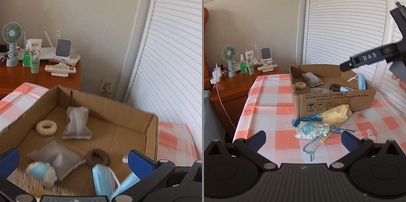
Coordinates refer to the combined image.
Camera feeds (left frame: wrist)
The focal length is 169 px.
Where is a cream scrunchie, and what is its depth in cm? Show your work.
Position in the image: (46, 128)
Edge pixels: (35, 127), (57, 127)
Span in the image = 57 - 35 = 22 px
Actual span: about 4.5 cm
Distance = focal length * actual span / span in the image = 169 * 4.5 / 22 = 34.6 cm
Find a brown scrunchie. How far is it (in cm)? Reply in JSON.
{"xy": [98, 156], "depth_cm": 30.9}
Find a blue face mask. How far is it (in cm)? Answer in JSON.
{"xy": [104, 180], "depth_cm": 24.4}
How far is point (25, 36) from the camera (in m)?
0.852
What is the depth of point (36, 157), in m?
0.284
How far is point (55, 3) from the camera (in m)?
0.767
